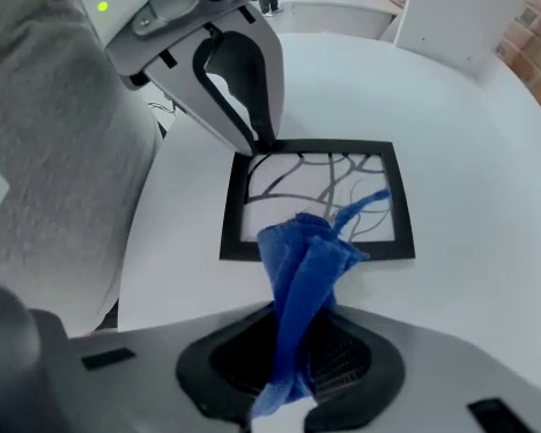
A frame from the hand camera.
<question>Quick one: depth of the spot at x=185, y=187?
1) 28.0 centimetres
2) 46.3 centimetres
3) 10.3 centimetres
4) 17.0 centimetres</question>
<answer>4) 17.0 centimetres</answer>
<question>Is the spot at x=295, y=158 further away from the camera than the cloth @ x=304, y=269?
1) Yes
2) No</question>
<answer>1) Yes</answer>
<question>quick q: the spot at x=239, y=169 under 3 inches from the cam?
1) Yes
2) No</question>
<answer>2) No</answer>
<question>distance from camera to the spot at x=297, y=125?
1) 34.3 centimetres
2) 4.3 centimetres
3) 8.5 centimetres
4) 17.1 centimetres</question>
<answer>4) 17.1 centimetres</answer>
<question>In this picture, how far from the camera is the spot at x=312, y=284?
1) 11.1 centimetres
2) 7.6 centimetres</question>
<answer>2) 7.6 centimetres</answer>
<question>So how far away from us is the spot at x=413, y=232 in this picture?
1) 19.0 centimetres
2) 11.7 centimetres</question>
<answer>2) 11.7 centimetres</answer>
